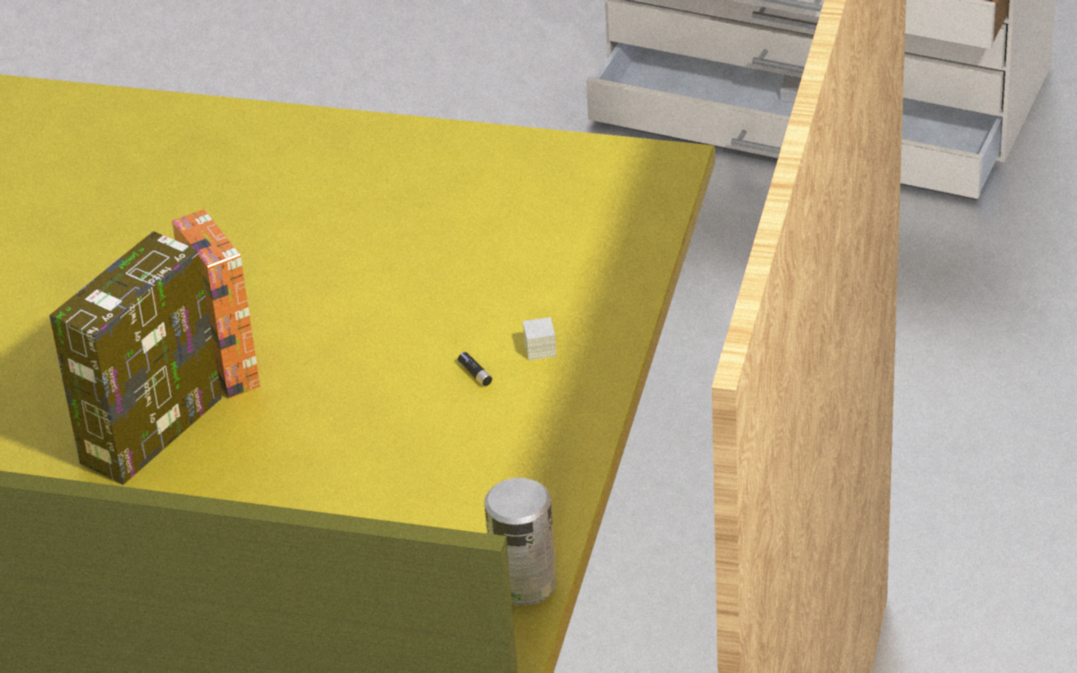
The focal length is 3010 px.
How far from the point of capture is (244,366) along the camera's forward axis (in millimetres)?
3280

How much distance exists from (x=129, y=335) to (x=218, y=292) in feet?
0.42

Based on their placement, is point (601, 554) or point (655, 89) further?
point (655, 89)

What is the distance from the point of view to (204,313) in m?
3.21

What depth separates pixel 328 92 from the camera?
16.402 ft

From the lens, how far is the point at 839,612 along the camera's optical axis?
3454 mm

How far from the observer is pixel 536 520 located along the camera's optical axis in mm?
2957

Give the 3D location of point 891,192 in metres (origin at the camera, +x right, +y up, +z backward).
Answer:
(0.410, 0.168, -3.499)

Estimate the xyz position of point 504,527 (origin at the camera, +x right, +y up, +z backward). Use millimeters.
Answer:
(-33, -188, -2959)

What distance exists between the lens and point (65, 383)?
3151 millimetres

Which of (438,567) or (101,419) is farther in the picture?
(101,419)

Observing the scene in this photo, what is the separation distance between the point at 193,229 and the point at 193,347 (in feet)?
0.41

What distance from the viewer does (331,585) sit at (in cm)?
273.0

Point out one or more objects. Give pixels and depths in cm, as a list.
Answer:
- cube [539, 338]: 330.1 cm
- can [526, 537]: 296.5 cm

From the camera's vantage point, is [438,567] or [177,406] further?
[177,406]

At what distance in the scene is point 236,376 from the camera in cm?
328.3

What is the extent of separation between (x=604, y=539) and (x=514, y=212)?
773mm

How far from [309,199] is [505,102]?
142.6 cm
